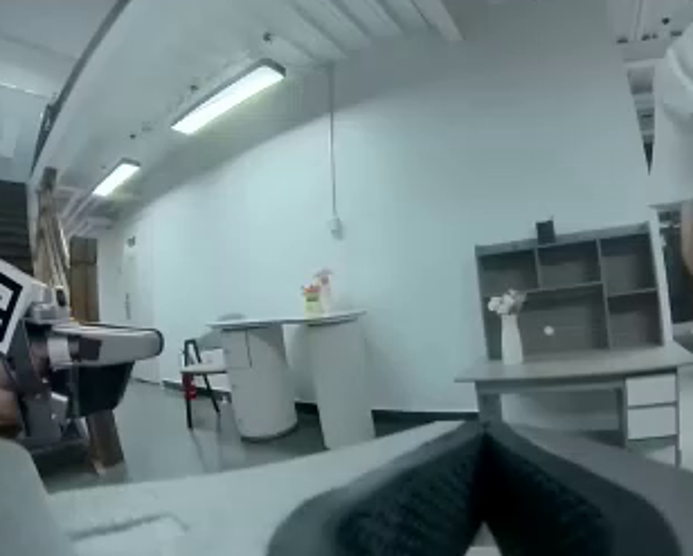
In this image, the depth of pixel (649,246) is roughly 1.14m.
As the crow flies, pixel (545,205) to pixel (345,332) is 1.29m.
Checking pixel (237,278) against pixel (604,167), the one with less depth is pixel (604,167).
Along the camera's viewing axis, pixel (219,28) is 2.30m out.
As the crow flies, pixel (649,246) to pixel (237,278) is 3.02m.
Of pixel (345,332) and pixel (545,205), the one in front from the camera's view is pixel (545,205).
